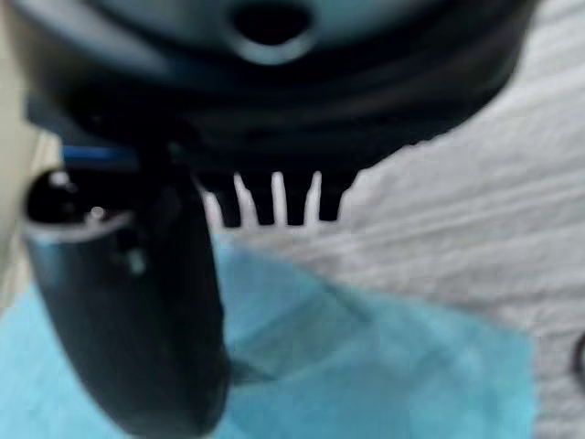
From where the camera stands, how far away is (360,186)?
30.9cm

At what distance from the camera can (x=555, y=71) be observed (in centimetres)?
24.2

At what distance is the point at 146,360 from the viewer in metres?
0.071

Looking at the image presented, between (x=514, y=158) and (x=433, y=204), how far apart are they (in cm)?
7.3

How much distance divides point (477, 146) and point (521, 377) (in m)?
0.194

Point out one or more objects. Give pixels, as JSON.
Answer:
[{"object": "cushion", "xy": [384, 366]}]

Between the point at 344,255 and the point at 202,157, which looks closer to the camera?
the point at 202,157

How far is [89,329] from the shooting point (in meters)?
0.061

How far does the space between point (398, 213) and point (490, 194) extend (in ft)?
0.255

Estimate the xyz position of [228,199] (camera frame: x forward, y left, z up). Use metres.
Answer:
(0.114, 0.027, 0.012)

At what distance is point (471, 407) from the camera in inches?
8.18

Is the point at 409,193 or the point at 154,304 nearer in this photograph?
the point at 154,304

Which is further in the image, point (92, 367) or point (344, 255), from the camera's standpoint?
point (344, 255)

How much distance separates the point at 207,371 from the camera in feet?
0.296

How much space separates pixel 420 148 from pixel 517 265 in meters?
0.139

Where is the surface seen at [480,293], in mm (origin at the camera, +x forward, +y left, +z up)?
(228, -155, -54)

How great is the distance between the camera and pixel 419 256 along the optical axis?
25.9cm

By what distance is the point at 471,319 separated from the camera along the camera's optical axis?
22.6cm
